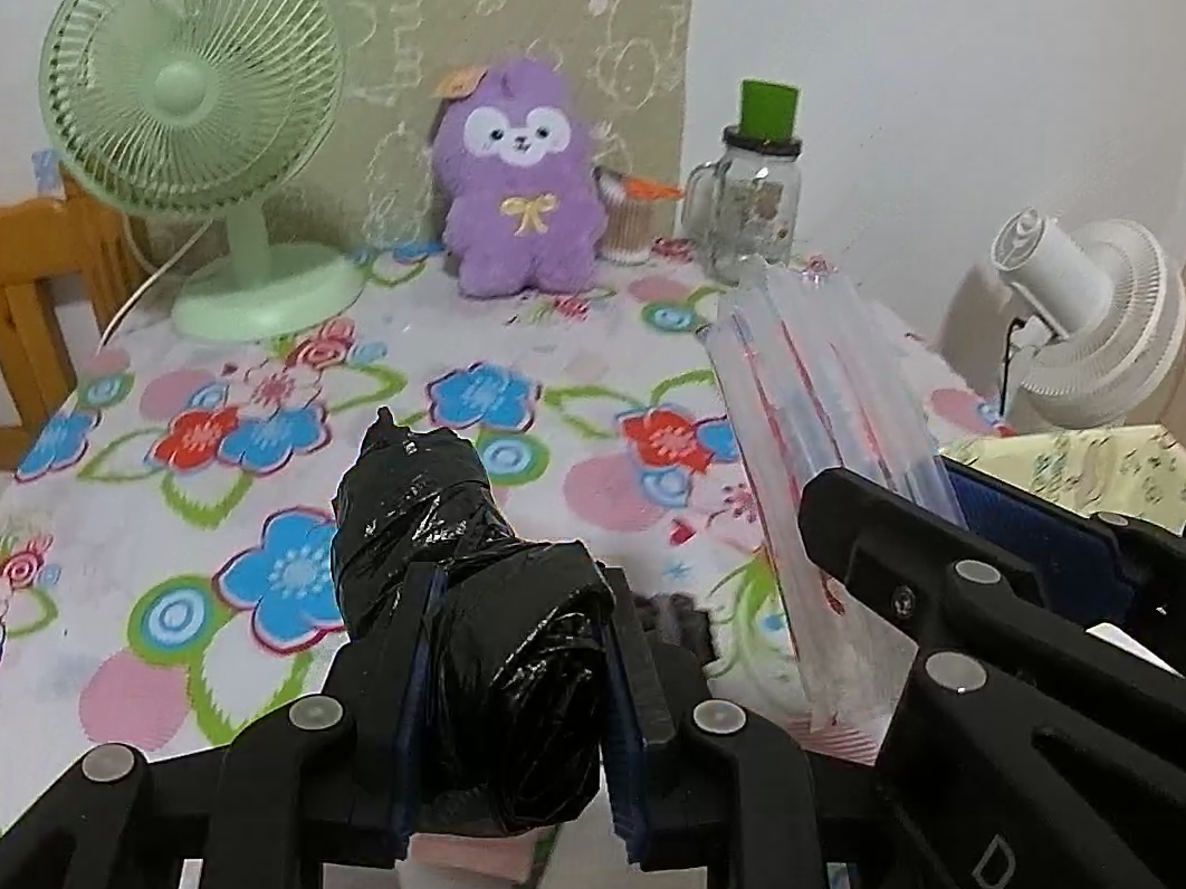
Input: If someone looked at this image through the back of the sheet, on which side of the fuzzy purple plush toy would they see the green desk fan, right or left?
Output: right
Input: If the photo is rotated 180 degrees, on which side of the green desk fan does the green lid appear, left or right?
Output: left
Input: Sweeping your gaze from the left side of the picture, which of the fuzzy purple plush toy or the green lid would you notice later?
Output: the green lid
Input: Would a student be correct in claiming the camera is closer to the fuzzy purple plush toy than to the green desk fan?
Output: no
Input: A time-of-flight sensor at the camera times light round trips. Which gives the shorter round trip: the green desk fan or the fuzzy purple plush toy?
Output: the green desk fan
